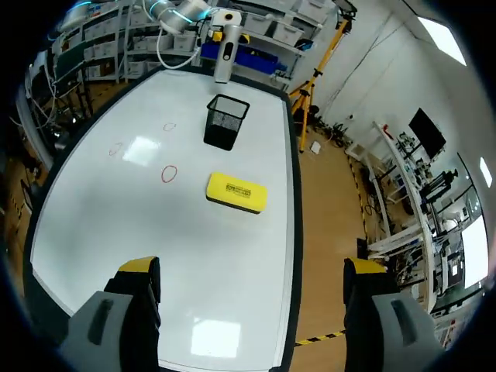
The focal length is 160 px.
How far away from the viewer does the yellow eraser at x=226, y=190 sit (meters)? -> 0.287 metres.
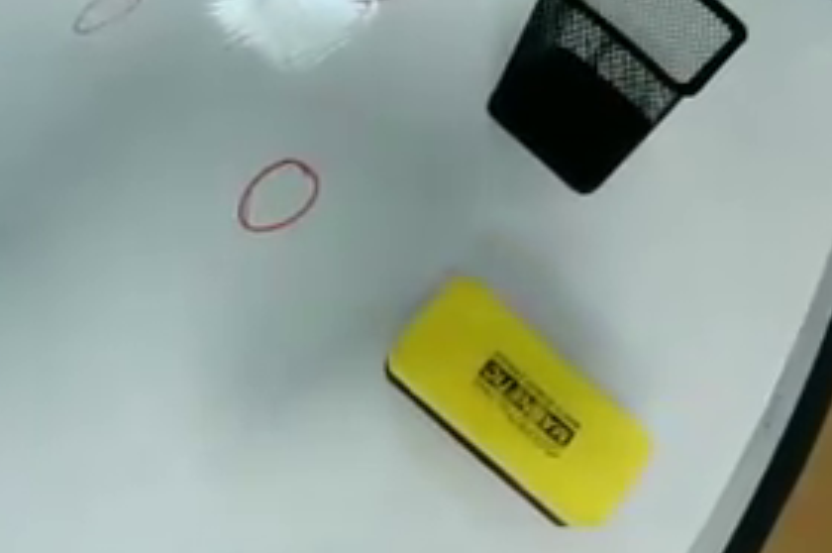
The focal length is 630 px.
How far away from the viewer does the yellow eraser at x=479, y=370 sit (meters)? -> 0.243 metres.
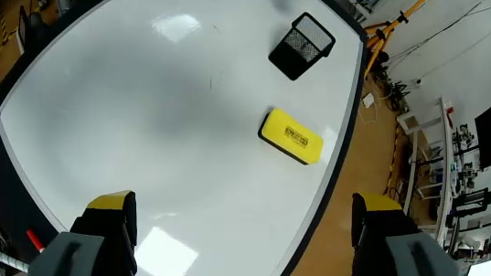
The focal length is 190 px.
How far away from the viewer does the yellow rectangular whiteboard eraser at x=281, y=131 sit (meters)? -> 0.290 metres.
